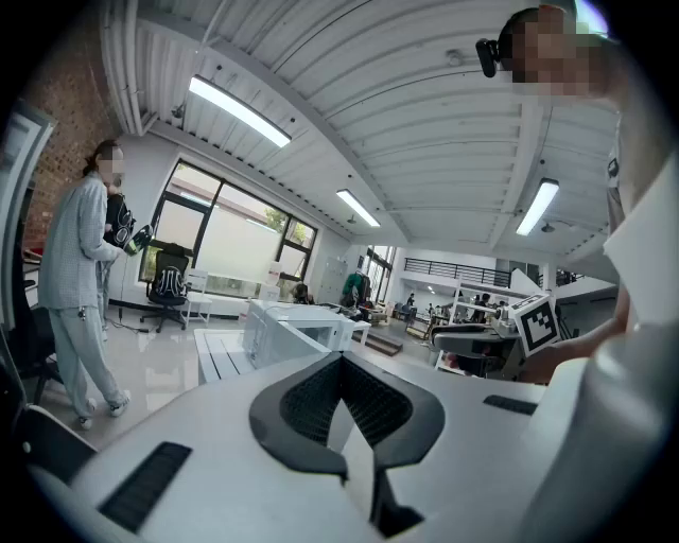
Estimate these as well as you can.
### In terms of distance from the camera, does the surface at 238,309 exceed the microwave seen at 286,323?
yes

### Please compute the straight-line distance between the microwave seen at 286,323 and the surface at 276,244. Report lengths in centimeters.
about 346.0 centimeters

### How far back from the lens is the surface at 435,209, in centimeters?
about 233.9 centimeters

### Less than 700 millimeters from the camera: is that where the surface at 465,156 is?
no

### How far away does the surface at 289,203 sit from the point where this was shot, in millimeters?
about 3328 millimeters

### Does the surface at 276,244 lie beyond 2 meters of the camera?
yes

